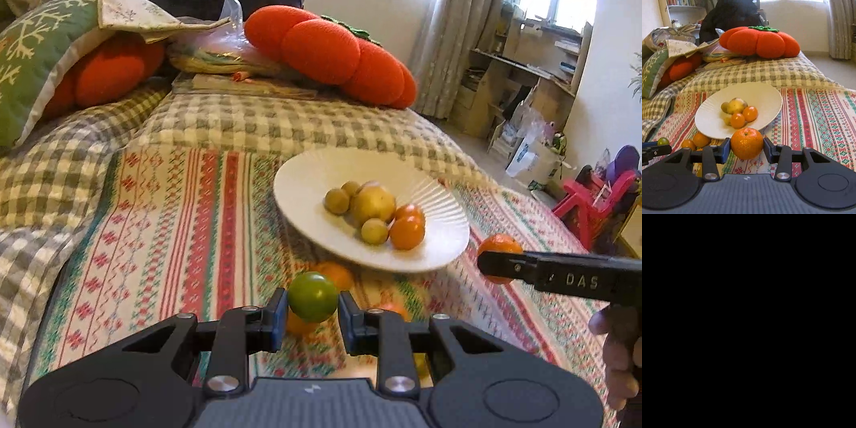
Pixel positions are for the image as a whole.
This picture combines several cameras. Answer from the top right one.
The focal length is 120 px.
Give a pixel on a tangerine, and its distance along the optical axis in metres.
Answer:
[746,143], 0.121 metres

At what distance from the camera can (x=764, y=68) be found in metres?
0.394

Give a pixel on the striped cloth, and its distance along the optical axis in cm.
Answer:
[830, 115], 25.7 cm

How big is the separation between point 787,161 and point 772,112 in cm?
18.4

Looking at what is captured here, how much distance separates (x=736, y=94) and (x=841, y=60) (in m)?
2.221

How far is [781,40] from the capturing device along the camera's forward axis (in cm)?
41.4

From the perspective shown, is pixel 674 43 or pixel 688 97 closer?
pixel 688 97

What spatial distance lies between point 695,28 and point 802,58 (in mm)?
1253

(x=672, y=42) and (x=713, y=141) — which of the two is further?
(x=672, y=42)

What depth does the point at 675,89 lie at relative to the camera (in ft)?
1.594

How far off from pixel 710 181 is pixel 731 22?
1.225 metres

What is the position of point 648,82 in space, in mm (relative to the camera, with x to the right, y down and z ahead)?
(-459, -121, 412)

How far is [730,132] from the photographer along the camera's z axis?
23.6cm

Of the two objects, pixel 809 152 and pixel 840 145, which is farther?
pixel 840 145

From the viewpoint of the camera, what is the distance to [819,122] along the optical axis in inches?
9.83

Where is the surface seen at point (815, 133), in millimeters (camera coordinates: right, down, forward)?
(142, 55, 229)

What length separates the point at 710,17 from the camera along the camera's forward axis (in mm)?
958

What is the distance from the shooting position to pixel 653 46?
2.168ft

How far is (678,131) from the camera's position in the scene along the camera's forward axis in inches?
12.71
